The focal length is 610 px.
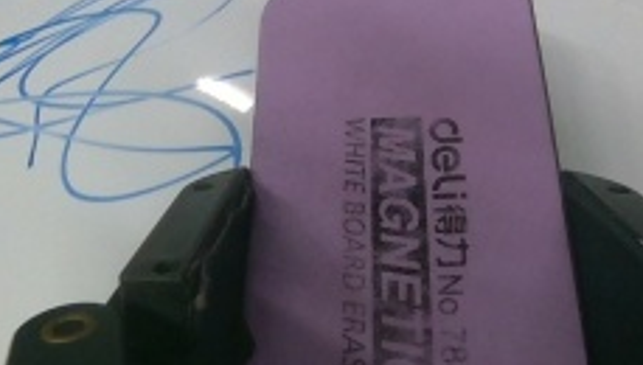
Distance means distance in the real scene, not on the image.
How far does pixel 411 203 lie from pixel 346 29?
3.0cm

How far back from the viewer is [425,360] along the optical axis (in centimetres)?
7.6

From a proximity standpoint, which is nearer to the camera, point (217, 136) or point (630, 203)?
point (630, 203)

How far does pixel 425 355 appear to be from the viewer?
76 mm

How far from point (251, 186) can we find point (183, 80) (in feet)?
0.231

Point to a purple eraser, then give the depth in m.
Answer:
(400, 242), 0.081 m

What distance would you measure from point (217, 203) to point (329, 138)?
1.8 cm

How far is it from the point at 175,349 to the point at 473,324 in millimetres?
36

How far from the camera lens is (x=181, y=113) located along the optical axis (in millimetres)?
146

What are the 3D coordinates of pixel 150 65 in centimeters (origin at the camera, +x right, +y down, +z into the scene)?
(-4.2, -2.9, 15.3)

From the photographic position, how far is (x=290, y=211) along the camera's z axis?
0.086 metres

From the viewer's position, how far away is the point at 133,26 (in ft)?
0.521

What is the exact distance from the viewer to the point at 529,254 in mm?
79

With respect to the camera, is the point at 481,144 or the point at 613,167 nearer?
the point at 481,144

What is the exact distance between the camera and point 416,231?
8.1cm

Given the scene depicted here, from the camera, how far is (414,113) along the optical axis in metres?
0.086

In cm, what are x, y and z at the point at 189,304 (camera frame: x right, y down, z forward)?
(-1.4, 1.3, 6.6)

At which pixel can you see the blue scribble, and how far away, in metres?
(77, 77), 0.155 metres
